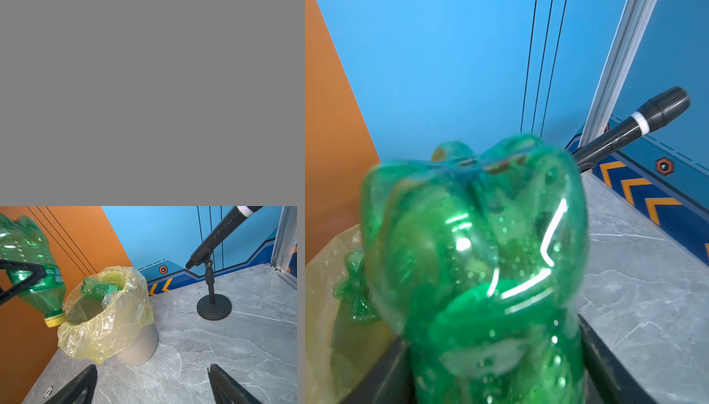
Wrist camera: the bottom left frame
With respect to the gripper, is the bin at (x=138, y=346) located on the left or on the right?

left

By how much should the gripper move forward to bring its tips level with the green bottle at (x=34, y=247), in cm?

approximately 13.6 cm

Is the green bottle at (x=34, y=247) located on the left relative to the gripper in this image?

yes

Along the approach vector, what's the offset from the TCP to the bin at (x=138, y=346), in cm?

approximately 18.7 cm

